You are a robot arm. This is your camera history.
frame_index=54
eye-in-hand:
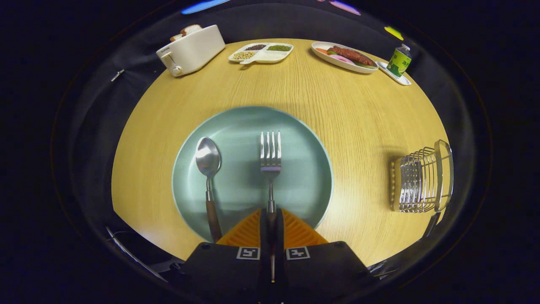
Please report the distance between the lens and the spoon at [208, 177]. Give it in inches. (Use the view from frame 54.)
about 6.5 inches

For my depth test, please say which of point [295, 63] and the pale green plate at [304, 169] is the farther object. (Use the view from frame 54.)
point [295, 63]

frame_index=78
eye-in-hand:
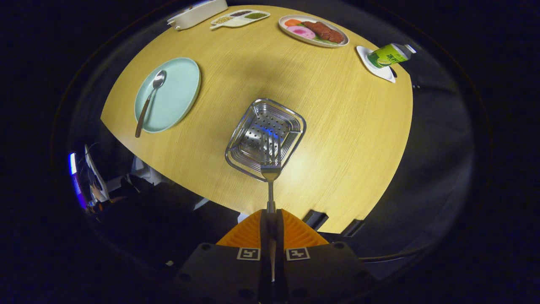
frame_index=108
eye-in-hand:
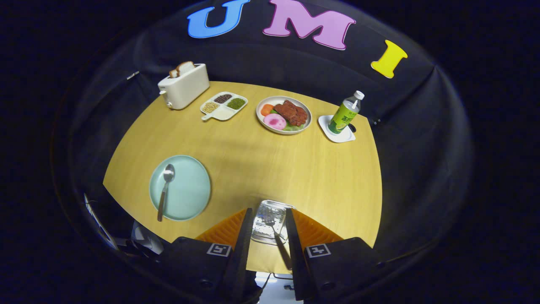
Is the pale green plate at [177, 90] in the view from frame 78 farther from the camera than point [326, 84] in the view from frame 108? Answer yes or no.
no

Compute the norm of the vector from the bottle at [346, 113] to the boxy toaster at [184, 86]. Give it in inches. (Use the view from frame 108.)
about 23.8 inches

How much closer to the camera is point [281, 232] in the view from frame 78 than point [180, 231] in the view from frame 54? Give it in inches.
2.1 inches

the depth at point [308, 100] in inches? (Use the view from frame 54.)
about 8.3 inches

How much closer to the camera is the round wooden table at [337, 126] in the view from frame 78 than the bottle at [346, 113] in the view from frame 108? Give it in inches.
4.5 inches

